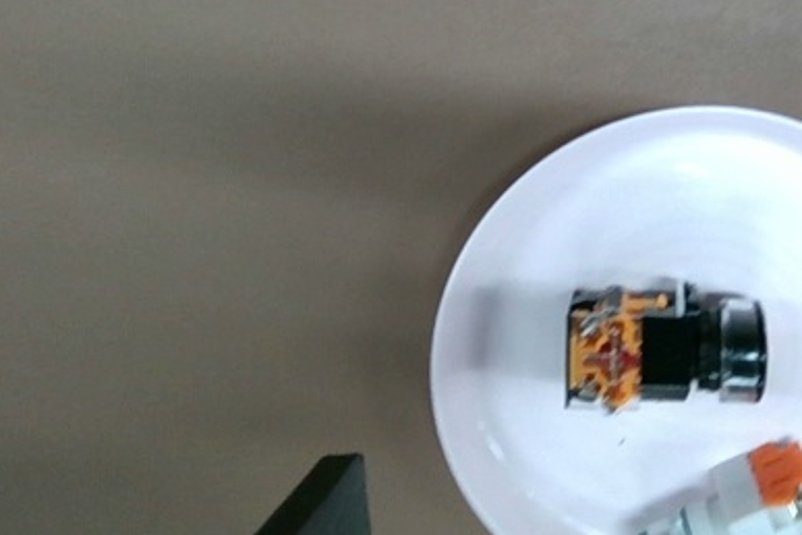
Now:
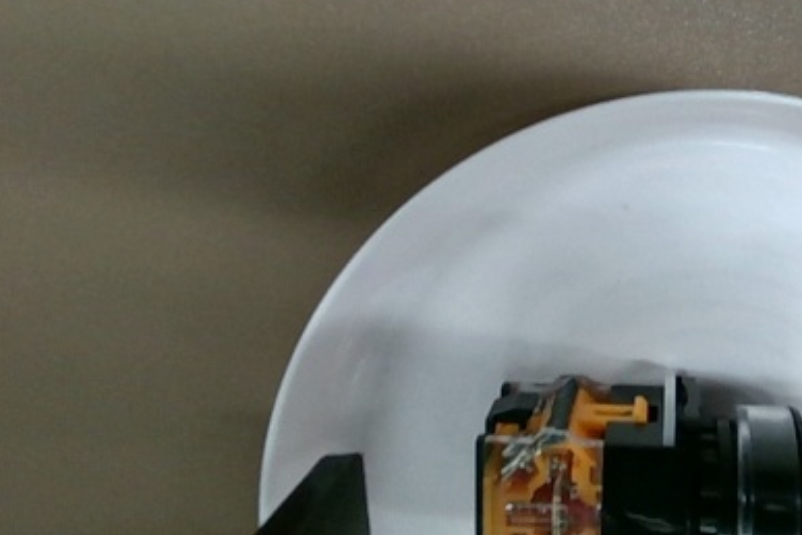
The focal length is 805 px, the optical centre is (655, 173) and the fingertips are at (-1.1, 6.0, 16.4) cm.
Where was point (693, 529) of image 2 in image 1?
[695, 370]
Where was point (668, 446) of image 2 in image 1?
[680, 317]
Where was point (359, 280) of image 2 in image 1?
[489, 227]
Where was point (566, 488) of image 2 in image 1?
[619, 344]
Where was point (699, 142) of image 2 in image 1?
[697, 137]
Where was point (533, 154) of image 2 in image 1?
[594, 147]
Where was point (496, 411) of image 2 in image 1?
[574, 302]
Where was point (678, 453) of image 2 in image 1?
[686, 323]
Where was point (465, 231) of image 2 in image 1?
[550, 195]
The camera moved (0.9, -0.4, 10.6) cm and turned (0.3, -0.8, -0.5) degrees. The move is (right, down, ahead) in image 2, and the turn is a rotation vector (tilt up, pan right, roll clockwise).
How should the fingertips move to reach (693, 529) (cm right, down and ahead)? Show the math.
In image 1: (695, 370)
Lens distortion: small
Without the rotation = (695, 370) rotated by (-0.3, 0.8, 0.5) degrees = (705, 375)
Shift in y = 375 - 529 = -154 px
Pixels from centre = 375 - 173 = 202 px
Depth = (focal length * move down - pixels from centre * move ahead) / shift = (805 * (-0.4) - 202 * 10.6) / (-154) = (-322 - 2141.2) / (-154) = -2463.2 / (-154) = 16.0 cm
Right of the camera = (x - centre x) * depth / focal length = (693 - 655) * 16.0 / 805 = 0.8 cm
Down from the camera = (y - centre y) * depth / focal length = (529 - 173) * 16.0 / 805 = 7.1 cm
From the fingertips = (right, down, depth) - fingertips = (0.8, 7.1, 16.0) - (-1.1, 6.0, 16.4) = (1.9, 1.1, -0.4) cm
Between the fingers? maybe
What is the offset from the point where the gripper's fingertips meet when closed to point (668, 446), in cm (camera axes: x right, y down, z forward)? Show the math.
In image 1: (680, 317)
Lens distortion: small
Without the rotation = (680, 317) rotated by (-0.3, 0.8, 0.5) degrees = (690, 322)
Shift in y = 322 - 446 = -124 px
Pixels from centre = 322 - 173 = 149 px
Depth = (focal length * move down - pixels from centre * move ahead) / shift = (805 * (-0.4) - 149 * 10.6) / (-124) = (-322 - 1579.4) / (-124) = -1901.4 / (-124) = 15.3 cm
Right of the camera = (x - centre x) * depth / focal length = (668 - 655) * 15.3 / 805 = 0.2 cm
Down from the camera = (y - centre y) * depth / focal length = (446 - 173) * 15.3 / 805 = 5.2 cm
From the fingertips = (right, down, depth) - fingertips = (0.2, 5.2, 15.3) - (-1.1, 6.0, 16.4) = (1.3, -0.8, -1.1) cm
Between the fingers? yes
